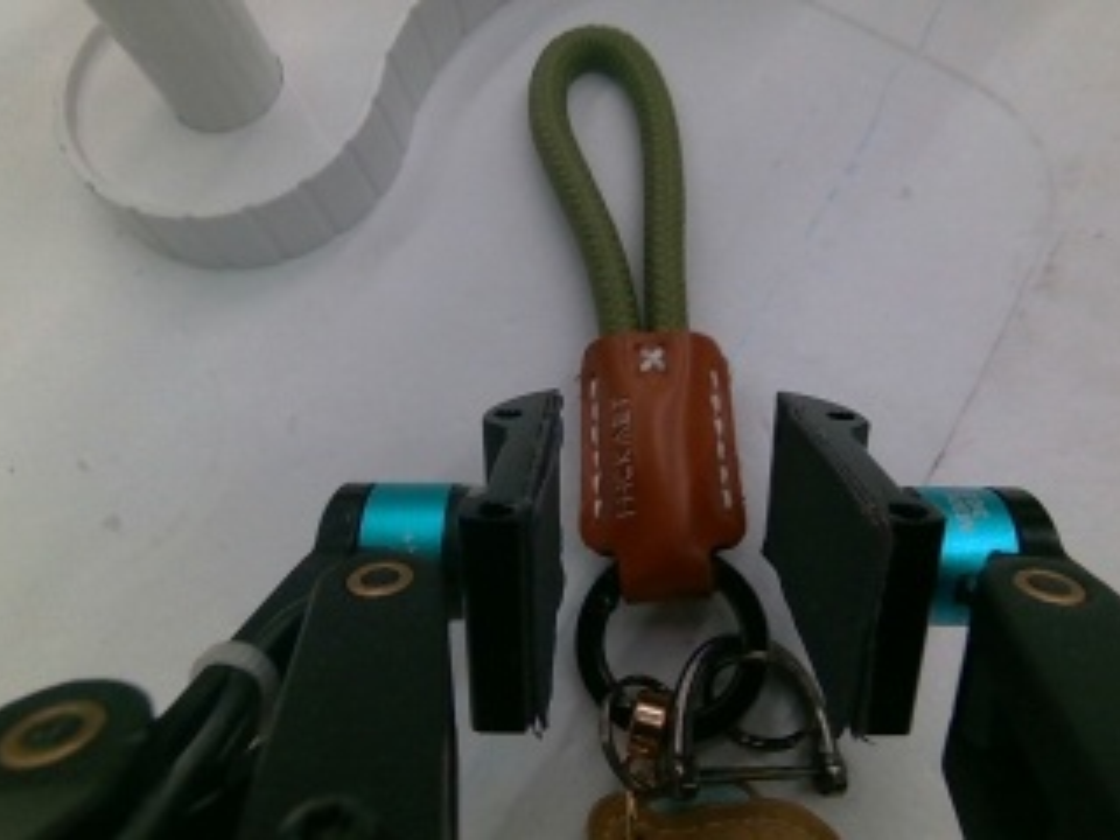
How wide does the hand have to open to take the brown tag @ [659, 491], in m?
About 0.02 meters.
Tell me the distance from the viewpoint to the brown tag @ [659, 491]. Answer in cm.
About 11 centimeters.
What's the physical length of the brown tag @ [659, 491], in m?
About 0.04 meters.
